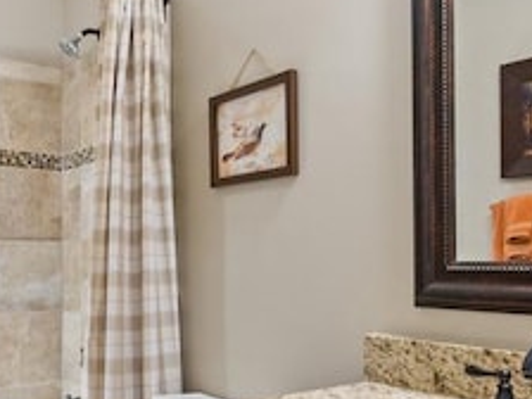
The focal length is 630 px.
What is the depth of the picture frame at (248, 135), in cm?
181.8
